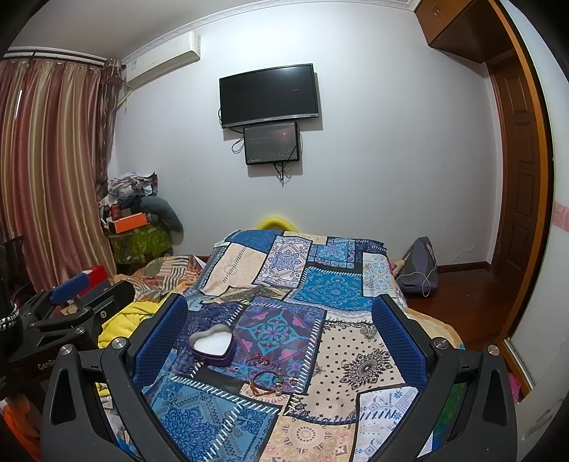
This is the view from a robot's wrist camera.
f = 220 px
point <381, 193> depth (m) = 1.47
viewer distance to the bag located at <418, 266> (m) = 1.33
depth at point <171, 161> (m) = 1.70
more distant of point <281, 330> / point <299, 84> = point <299, 84>
nearer item, point <185, 249> vs point <287, 390> = point <287, 390>
measured depth of point <272, 145> (m) = 1.45
d(the bag located at <418, 266>, point <381, 193>) (m) = 0.60
dist point <299, 84> to point <171, 161> (m) = 1.23
